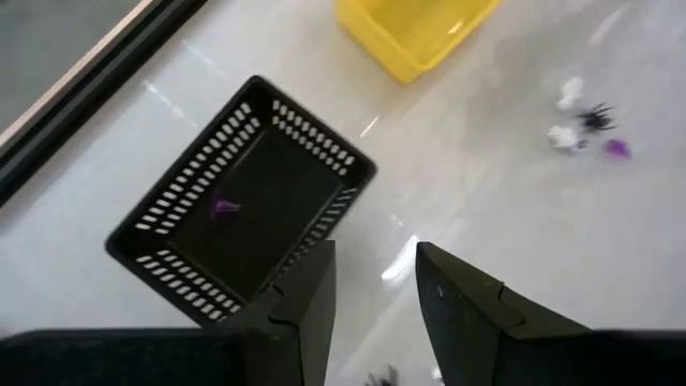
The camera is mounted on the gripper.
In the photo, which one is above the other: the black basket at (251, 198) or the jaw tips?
the black basket at (251, 198)
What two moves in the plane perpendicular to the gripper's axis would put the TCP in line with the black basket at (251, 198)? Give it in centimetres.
8.8 cm to the left; 4.3 cm down
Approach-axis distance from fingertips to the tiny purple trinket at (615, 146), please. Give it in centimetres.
22.5 cm
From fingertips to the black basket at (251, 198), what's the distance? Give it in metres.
0.195 m
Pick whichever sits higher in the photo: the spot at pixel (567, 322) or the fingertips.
the fingertips
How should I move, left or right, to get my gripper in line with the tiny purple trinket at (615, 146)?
right
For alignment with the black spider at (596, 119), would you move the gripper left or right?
right
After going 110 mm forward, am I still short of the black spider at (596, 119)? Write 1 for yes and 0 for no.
1
